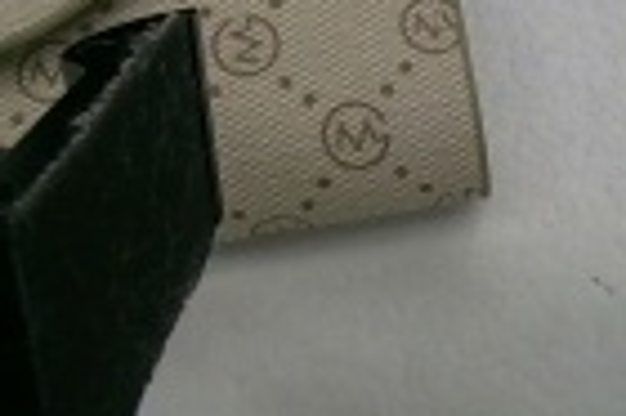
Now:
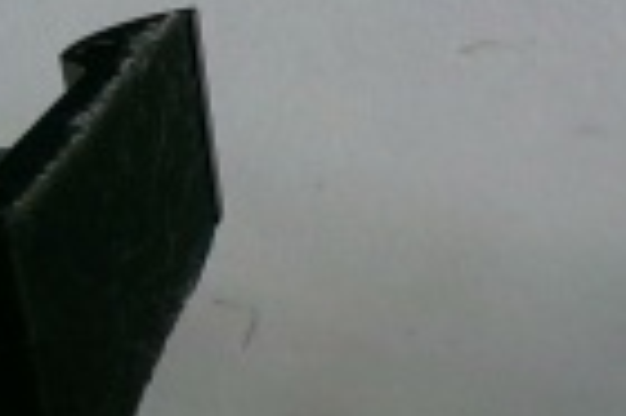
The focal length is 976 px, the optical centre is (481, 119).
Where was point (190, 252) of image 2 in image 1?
on the gripper
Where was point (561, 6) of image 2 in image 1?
out of view
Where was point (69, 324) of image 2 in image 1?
on the gripper
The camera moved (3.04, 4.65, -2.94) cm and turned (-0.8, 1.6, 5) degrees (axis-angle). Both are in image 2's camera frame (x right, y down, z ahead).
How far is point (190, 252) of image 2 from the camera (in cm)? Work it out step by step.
Match in image 1: it moves with the camera, so can't triangulate
Depth ≈ 9.5 cm
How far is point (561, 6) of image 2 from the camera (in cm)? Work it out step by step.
Match in image 1: out of view, so can't triangulate
Depth ≈ 15.2 cm
